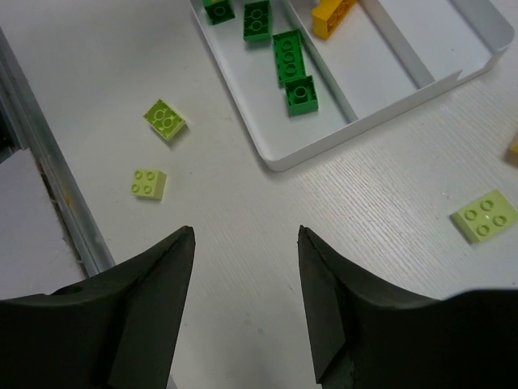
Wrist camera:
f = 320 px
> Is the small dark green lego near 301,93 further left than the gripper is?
nope
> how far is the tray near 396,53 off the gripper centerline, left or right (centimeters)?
15.6 cm right
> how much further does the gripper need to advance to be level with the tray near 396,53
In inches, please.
10.3 in
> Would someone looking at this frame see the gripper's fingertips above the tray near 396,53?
nope
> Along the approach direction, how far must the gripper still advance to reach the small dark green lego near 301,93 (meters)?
0.228 m
